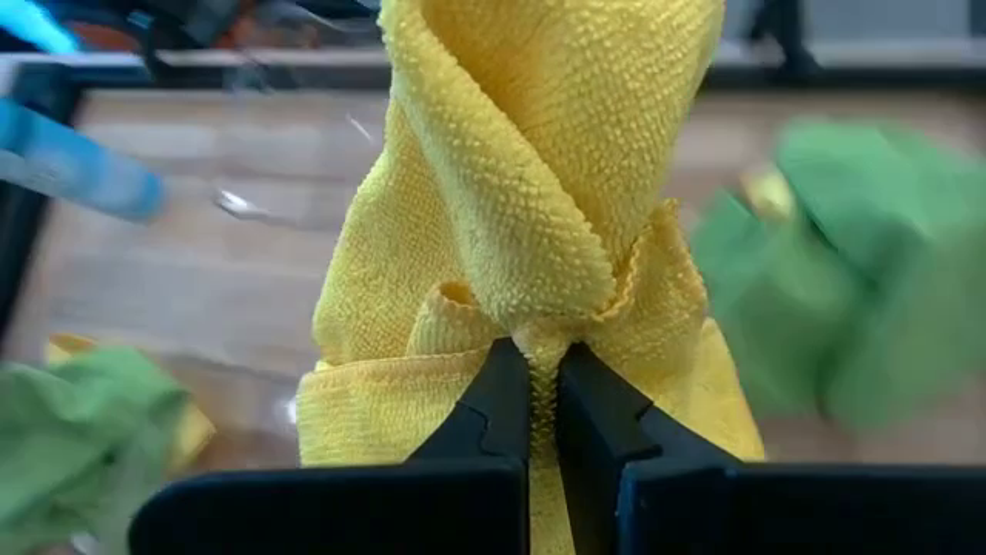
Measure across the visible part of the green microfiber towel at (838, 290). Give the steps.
Physical span ≈ 21.6 cm
Edges: (838, 124), (838, 421)
Span in the image = 421 - 124 = 297 px
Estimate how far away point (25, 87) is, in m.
0.542
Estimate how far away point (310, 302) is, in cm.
44.1
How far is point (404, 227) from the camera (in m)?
0.131
